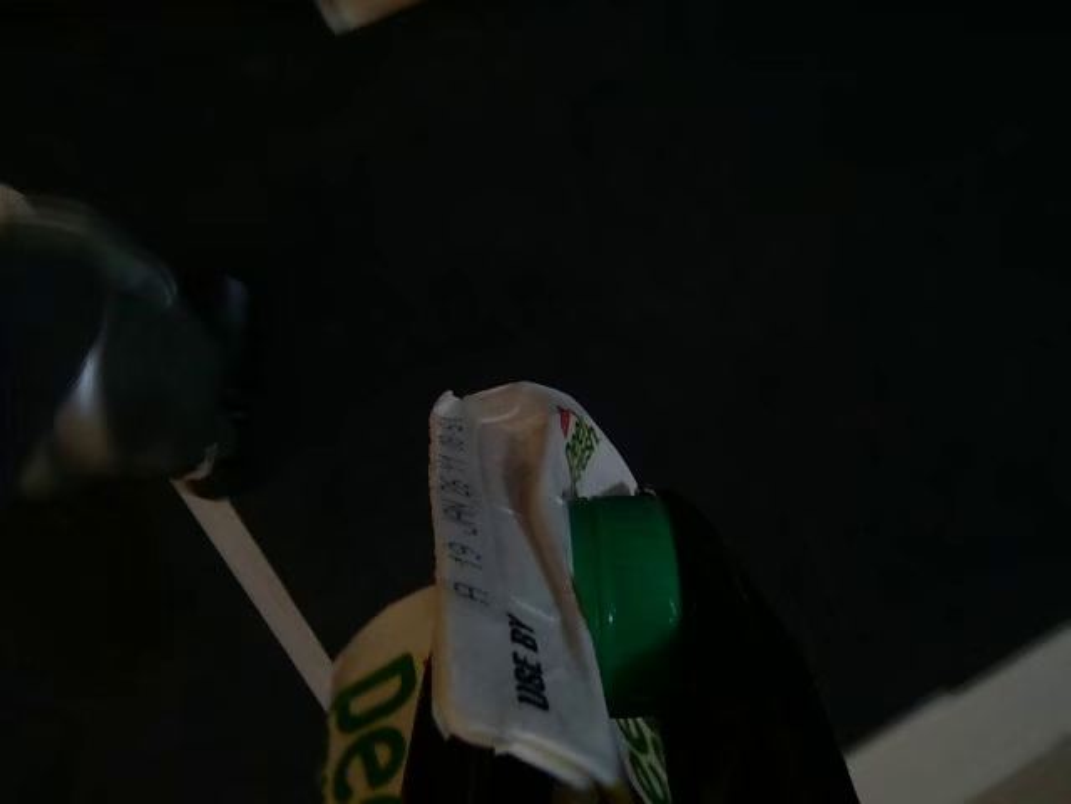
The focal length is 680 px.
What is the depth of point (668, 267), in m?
0.487
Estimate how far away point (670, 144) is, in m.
0.489
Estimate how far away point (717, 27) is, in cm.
49.6
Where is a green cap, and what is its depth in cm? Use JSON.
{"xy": [626, 578], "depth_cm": 7.4}
